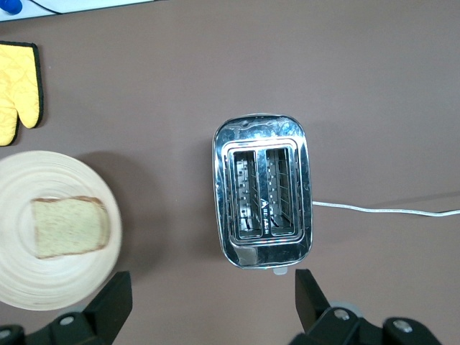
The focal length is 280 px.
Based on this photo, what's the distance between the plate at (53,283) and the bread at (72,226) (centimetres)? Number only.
13.0

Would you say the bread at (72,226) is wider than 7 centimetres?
yes

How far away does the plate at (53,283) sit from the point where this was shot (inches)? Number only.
22.9

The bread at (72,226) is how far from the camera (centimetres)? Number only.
58.0

